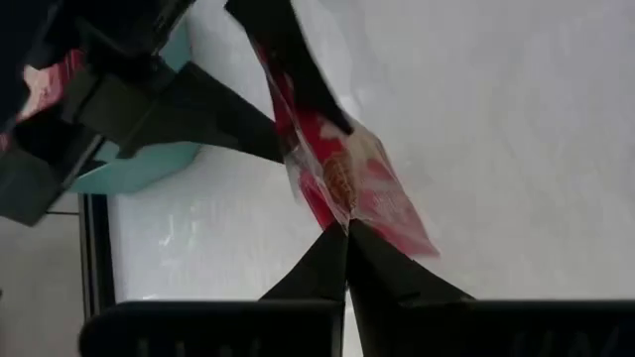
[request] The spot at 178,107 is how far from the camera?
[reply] Around 10.7 cm
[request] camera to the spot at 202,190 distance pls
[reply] Around 34.1 cm
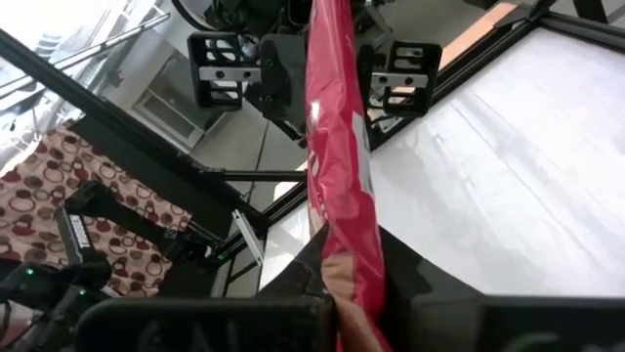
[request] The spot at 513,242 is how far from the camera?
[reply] Around 36.4 cm
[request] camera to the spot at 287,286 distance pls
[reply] Around 6.2 cm
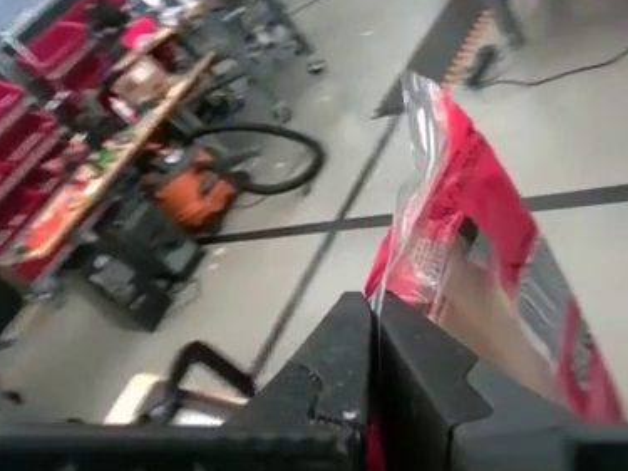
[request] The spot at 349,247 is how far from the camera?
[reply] Around 234.3 cm
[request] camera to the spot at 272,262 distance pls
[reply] Around 266.1 cm
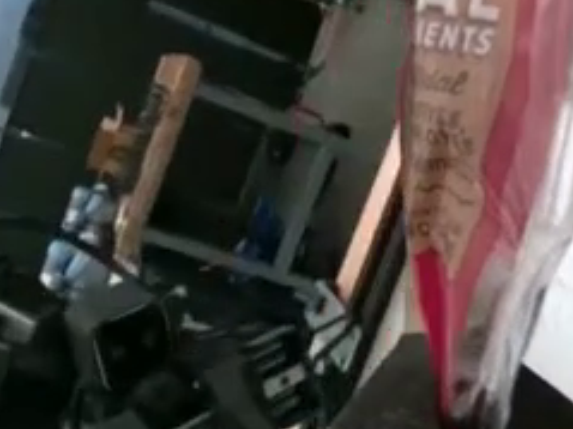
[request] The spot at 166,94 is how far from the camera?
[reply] Around 286.5 cm
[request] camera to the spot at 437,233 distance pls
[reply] Around 8.9 cm
